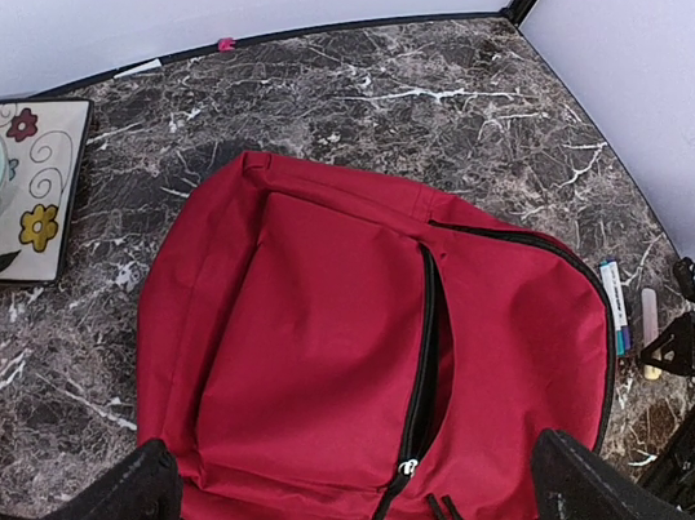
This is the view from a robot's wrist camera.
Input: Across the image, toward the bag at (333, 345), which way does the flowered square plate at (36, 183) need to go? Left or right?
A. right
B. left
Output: A. right
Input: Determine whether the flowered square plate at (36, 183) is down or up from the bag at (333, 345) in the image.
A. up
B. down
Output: A. up
